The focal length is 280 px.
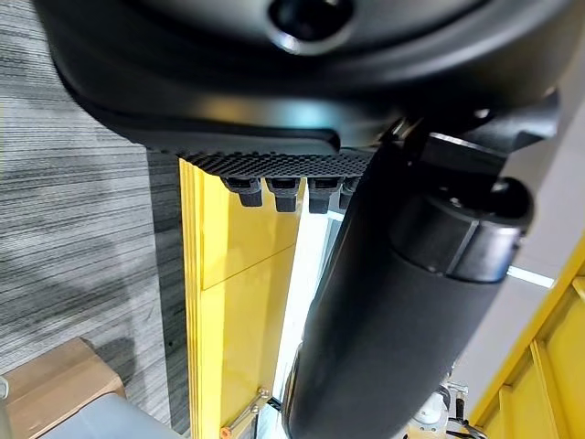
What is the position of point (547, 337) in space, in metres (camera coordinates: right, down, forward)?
(0.523, 0.233, 0.593)

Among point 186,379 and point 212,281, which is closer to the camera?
point 212,281

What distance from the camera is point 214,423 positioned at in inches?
34.50

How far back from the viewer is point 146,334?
0.749 meters

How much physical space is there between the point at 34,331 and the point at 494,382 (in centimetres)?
103.6

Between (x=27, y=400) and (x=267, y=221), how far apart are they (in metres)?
0.572

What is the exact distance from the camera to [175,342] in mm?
845

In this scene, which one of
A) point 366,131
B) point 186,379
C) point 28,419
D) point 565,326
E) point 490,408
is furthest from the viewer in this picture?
point 186,379

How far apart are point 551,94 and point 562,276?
0.729 meters

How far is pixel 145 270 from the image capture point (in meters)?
0.690

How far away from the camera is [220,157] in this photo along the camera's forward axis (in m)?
0.078

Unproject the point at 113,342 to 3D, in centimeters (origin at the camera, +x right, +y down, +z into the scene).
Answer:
(-47.0, 27.5, 67.7)

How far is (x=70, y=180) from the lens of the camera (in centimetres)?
51.6

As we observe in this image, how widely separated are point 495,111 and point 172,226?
29.77 inches

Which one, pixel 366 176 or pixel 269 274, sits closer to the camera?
pixel 366 176

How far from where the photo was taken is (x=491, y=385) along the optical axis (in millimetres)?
707

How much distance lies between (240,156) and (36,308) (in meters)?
0.691

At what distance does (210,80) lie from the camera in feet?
0.157

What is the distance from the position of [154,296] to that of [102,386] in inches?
9.64

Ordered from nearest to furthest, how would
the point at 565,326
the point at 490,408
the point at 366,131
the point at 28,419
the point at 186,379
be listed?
the point at 366,131 → the point at 28,419 → the point at 565,326 → the point at 490,408 → the point at 186,379

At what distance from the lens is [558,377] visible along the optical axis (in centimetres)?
51.0

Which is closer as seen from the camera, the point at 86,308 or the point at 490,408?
the point at 86,308

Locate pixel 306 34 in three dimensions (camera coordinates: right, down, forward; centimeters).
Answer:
(0.0, -3.0, 4.3)
